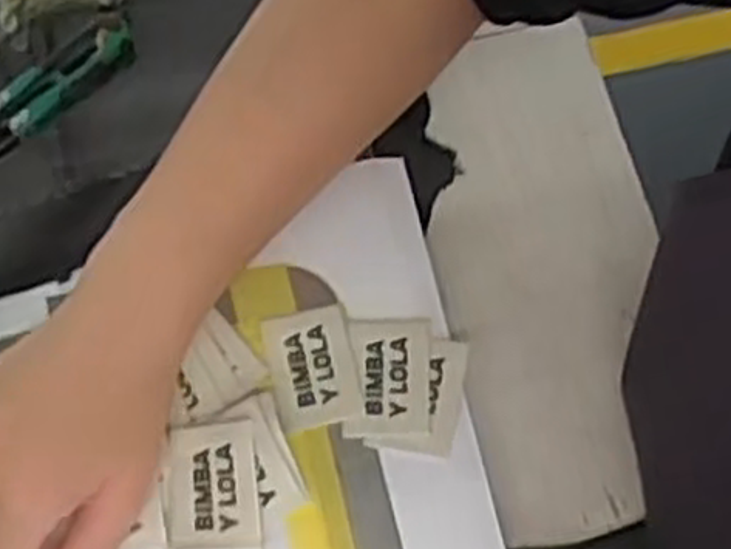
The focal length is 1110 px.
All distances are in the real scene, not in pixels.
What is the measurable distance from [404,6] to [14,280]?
19.0cm

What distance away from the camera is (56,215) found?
0.465 metres

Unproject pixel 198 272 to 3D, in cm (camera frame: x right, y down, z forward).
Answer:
(-6.2, 0.0, 41.7)

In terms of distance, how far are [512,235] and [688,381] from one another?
0.525 ft

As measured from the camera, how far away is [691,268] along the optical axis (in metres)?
0.346

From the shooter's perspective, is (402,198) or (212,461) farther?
(402,198)

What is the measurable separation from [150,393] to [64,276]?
0.084m

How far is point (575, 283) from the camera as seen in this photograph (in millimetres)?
480

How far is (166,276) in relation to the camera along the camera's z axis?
41.3 centimetres

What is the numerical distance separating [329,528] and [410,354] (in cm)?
7.6

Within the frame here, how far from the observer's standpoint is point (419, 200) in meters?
0.497

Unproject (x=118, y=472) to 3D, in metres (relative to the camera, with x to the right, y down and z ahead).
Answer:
(-0.087, 0.069, 0.385)

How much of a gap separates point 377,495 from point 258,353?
7.5cm

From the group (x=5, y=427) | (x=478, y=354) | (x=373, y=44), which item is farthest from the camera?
(x=478, y=354)

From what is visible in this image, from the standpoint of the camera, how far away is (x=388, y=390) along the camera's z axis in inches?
17.23

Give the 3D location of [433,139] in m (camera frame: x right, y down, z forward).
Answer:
(0.031, -0.060, 0.507)

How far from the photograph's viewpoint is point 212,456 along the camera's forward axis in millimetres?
419

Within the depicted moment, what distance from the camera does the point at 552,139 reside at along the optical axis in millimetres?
512

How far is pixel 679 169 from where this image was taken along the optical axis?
1.694 ft

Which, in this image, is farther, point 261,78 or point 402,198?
point 402,198

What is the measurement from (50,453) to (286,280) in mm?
126

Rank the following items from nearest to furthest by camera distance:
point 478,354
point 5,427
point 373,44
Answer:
point 5,427 < point 373,44 < point 478,354
